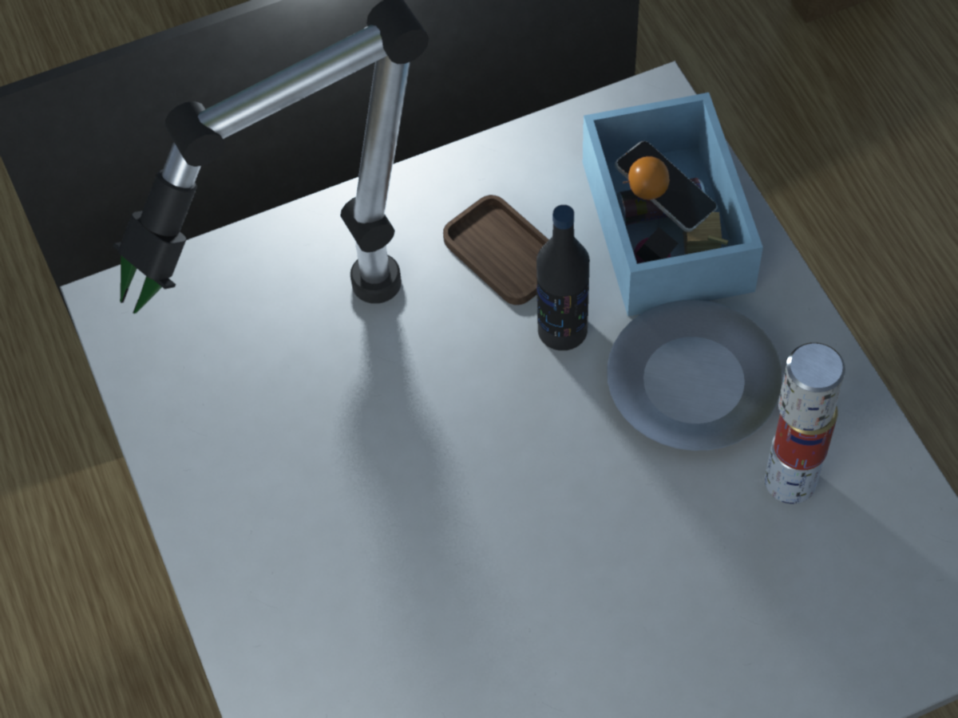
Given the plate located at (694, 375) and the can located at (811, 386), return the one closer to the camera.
The can
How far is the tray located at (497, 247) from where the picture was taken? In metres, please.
2.80 meters
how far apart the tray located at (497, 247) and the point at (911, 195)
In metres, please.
1.37 meters
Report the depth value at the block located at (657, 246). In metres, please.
2.68 meters
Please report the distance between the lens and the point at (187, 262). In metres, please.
2.81 meters
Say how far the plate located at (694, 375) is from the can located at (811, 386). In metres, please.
0.40 meters
